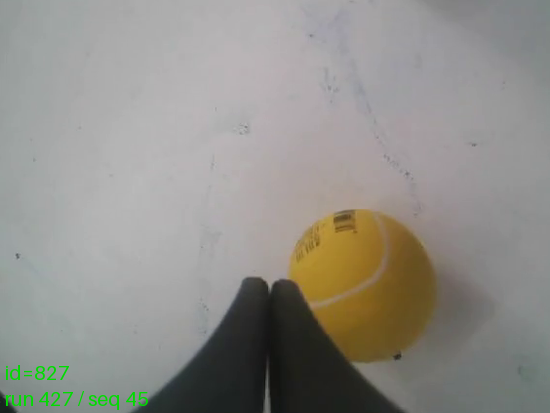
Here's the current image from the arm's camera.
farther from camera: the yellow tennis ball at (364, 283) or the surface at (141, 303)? The surface at (141, 303)
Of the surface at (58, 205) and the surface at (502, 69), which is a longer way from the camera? The surface at (58, 205)
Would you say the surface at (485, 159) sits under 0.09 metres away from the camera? No
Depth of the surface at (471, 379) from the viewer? 0.212 metres
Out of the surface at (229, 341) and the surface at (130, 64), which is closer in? The surface at (229, 341)
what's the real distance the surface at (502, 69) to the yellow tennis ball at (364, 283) 0.116 metres
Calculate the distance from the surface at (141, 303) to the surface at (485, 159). 0.189 metres
